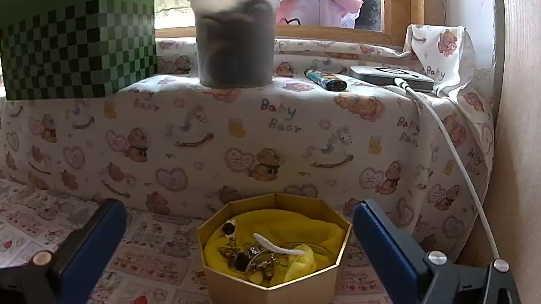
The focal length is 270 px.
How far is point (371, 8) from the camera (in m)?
0.361
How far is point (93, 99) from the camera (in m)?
0.249
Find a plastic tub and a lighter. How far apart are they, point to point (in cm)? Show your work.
Plastic tub: at (234, 33), depth ≈ 23.5 cm
Lighter: at (326, 79), depth ≈ 24.4 cm
Difference in the image plane ≈ 9.6 cm
Depth difference = 24.4 - 23.5 = 0.9 cm
Distance = √(difference in the image plane² + depth difference²) = √(9.6² + 0.9²) = 9.6 cm
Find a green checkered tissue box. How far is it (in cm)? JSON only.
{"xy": [76, 42], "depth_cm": 20.9}
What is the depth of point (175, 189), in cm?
26.9
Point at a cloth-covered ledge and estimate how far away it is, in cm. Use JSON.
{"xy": [286, 112], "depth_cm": 22.6}
